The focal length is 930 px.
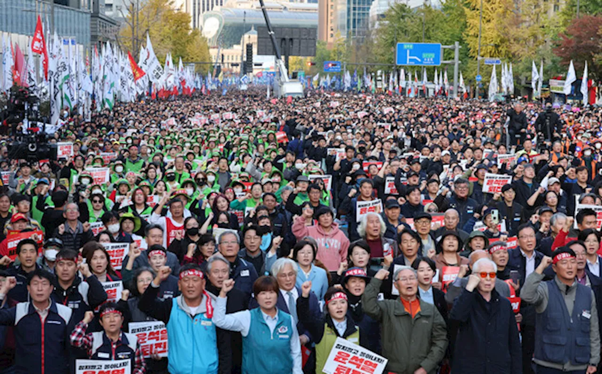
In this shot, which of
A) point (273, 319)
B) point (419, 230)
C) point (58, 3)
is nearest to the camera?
point (273, 319)

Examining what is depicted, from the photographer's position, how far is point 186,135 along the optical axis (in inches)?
1009

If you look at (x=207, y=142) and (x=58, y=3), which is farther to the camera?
(x=58, y=3)

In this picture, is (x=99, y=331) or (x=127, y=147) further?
(x=127, y=147)

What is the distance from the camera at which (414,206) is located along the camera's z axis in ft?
39.3

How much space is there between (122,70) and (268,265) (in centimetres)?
2889

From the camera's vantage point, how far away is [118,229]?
416 inches

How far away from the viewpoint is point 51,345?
666 centimetres

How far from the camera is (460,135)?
24375 millimetres

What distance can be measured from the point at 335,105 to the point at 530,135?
2270 cm

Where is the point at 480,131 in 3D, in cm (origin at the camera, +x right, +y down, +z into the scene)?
(481, -148, 2486)

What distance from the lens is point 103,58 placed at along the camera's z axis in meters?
34.7

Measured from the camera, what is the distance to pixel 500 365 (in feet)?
21.8

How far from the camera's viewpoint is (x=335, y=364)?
652cm

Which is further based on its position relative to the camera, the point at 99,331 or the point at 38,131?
the point at 38,131

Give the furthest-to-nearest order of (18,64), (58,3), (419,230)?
(58,3)
(18,64)
(419,230)

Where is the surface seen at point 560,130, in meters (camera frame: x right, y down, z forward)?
(6.16, -1.33, 22.05)

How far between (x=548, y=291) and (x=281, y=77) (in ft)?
196

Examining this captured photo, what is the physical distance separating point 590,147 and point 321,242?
28.9 ft

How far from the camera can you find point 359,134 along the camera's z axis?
2328cm

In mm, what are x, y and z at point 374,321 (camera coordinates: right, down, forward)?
(547, 1004, 6941)

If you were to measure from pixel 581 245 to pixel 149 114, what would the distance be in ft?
107

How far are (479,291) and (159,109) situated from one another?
130 feet
